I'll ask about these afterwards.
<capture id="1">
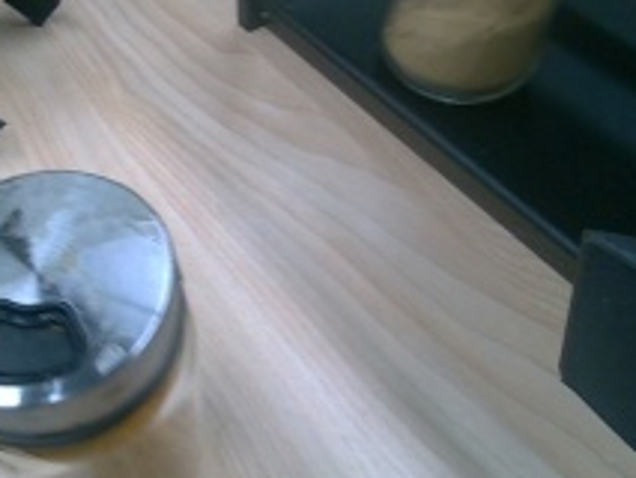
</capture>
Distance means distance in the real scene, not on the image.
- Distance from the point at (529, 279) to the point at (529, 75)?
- 0.107 meters
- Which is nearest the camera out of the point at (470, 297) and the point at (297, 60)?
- The point at (470, 297)
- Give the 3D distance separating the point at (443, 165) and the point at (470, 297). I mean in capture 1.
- 0.068 meters
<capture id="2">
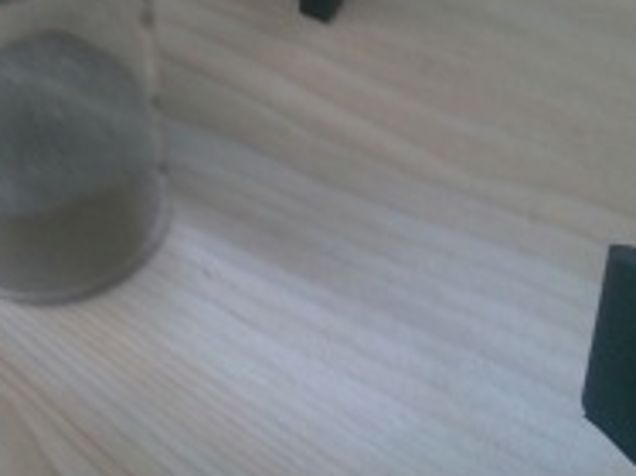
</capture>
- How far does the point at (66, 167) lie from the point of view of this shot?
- 0.159 meters
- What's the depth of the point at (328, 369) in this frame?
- 0.202 meters
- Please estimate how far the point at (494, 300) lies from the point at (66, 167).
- 0.125 meters
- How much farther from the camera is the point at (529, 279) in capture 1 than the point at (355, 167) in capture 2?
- 0.051 meters
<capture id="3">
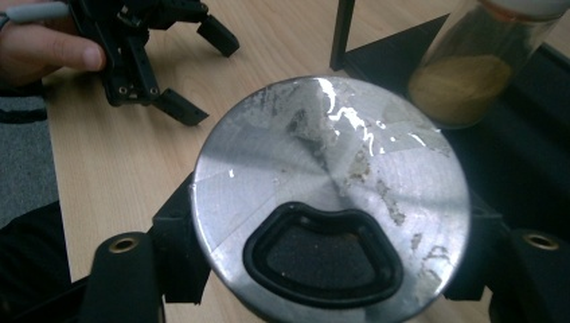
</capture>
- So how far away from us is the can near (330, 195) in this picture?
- 0.071 meters
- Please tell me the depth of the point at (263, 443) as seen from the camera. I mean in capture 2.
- 0.189 meters
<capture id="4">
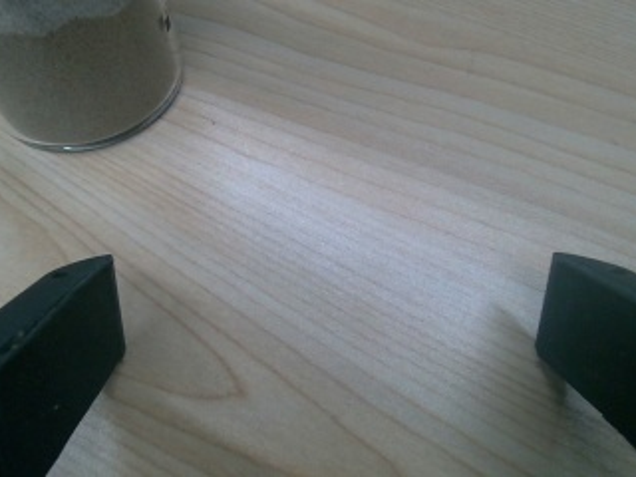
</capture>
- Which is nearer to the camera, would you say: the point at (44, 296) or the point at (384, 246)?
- The point at (44, 296)
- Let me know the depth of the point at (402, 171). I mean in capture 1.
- 0.322 meters
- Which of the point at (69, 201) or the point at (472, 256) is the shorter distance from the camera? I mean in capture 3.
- The point at (472, 256)
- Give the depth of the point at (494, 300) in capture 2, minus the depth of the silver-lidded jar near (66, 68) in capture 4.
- 0.079 meters
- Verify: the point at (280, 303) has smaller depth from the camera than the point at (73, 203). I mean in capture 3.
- Yep
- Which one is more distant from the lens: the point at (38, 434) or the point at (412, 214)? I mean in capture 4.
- The point at (412, 214)
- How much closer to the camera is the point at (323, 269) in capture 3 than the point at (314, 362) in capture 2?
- 0.140 meters
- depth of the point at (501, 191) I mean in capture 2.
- 0.242 meters
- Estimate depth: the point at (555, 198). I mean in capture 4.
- 0.176 meters
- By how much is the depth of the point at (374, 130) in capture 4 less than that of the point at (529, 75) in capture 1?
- 0.148 meters
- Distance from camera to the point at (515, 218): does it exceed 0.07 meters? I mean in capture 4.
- Yep
